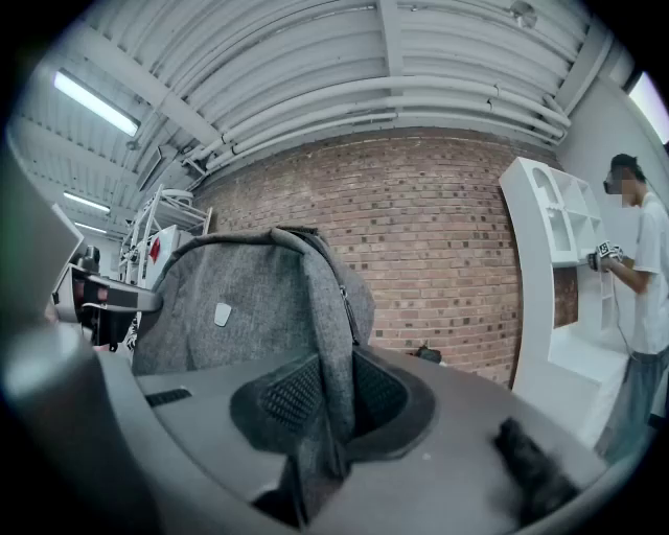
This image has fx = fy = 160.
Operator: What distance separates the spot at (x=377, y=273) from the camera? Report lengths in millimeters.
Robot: 956 mm.
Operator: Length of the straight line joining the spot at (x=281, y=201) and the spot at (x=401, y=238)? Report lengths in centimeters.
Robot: 100.4 cm.
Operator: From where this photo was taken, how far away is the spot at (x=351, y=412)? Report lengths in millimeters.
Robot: 79 mm.
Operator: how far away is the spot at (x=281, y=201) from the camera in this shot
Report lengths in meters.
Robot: 1.242 m.
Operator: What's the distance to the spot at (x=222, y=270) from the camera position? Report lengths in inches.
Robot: 5.6 in.
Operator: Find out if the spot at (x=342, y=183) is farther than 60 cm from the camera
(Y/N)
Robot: Y.
